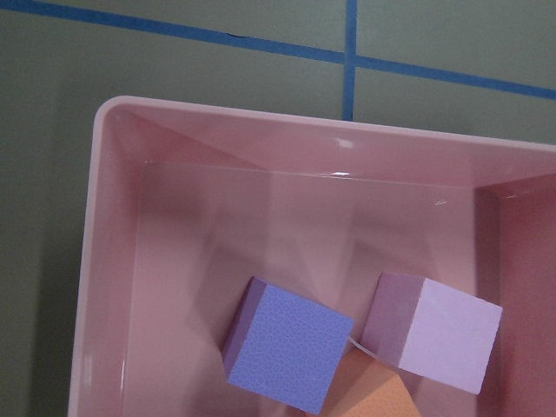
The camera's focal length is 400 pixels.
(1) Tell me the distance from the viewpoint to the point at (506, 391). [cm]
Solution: I'd say 34.0 cm.
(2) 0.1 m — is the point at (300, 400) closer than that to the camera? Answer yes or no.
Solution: No
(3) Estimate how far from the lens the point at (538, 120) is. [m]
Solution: I'd estimate 0.376 m.
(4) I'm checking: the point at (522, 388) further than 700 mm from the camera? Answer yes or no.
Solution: No
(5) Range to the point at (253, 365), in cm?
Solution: Maybe 23.8 cm.
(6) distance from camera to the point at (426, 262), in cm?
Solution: The depth is 33.9 cm.
